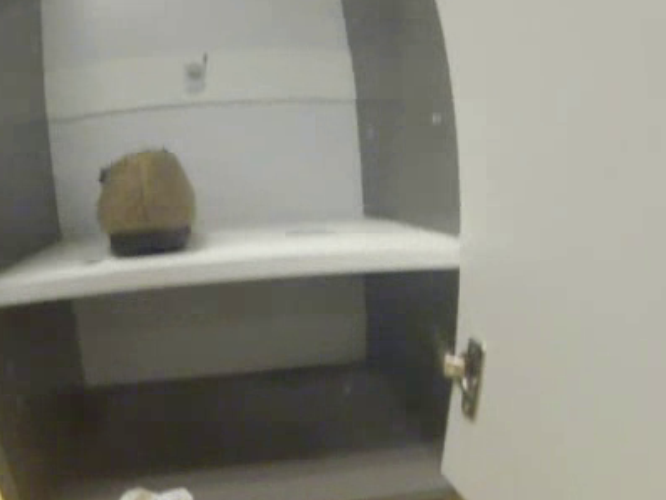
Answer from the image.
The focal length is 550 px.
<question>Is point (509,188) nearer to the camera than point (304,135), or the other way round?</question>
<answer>point (509,188)</answer>
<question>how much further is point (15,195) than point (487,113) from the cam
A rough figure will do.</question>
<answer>8 cm</answer>
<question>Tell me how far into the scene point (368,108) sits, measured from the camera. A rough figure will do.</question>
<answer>58 cm</answer>
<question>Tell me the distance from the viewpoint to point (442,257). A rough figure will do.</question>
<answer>36 cm</answer>
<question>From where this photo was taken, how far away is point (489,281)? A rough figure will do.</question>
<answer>34 cm</answer>
